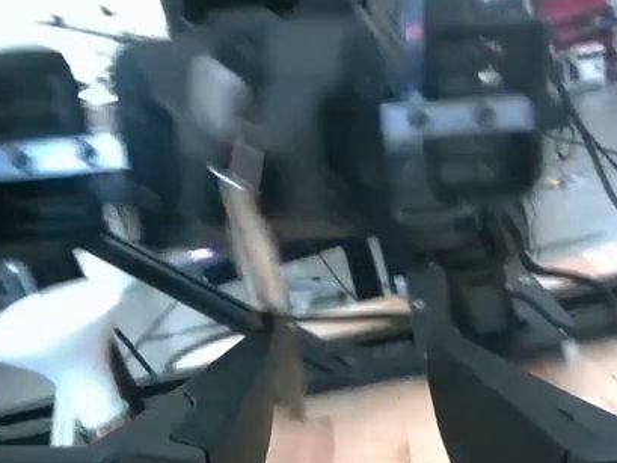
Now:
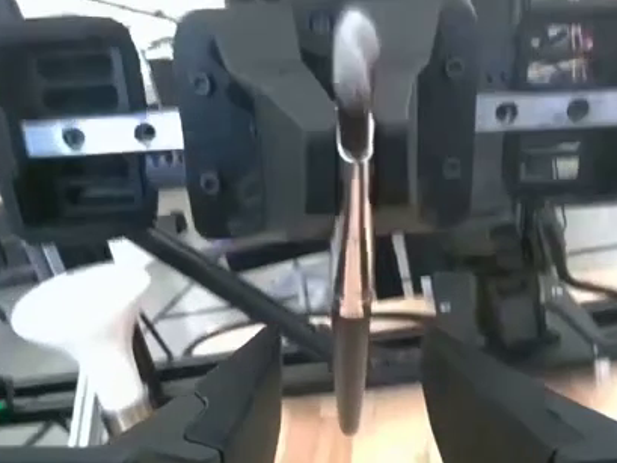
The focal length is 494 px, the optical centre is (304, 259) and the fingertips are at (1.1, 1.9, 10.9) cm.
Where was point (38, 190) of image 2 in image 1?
out of view
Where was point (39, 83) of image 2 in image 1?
out of view
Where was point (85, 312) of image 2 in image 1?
[56, 327]
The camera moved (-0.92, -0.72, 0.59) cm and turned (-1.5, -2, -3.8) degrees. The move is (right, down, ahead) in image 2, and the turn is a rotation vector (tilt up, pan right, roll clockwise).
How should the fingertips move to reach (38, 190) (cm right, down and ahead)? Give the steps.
Same point in image 1: out of view, so can't triangulate
Depth ≈ 15.0 cm
Right of the camera = (x − centre x) × depth / focal length = (38 − 304) × 15.0 / 494 = -8.1 cm
Down from the camera = (y − centre y) × depth / focal length = (190 − 259) × 15.0 / 494 = -2.1 cm
Offset = (right, down, depth) − fingertips = (-8.1, -2.1, 15.0) − (1.1, 1.9, 10.9) = (-9.2, -4.0, 4.1) cm
Would closing now pinch that exact spot? no
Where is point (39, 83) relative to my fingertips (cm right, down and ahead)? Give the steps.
Same point in image 1: out of view, so can't triangulate
Depth ≈ 14.1 cm
Right of the camera = (x − centre x) × depth / focal length = (39 − 304) × 14.1 / 494 = -7.6 cm
Down from the camera = (y − centre y) × depth / focal length = (83 − 259) × 14.1 / 494 = -5.0 cm
Offset = (right, down, depth) − fingertips = (-7.6, -5.0, 14.1) − (1.1, 1.9, 10.9) = (-8.7, -6.9, 3.2) cm
Would closing now pinch that exact spot? no
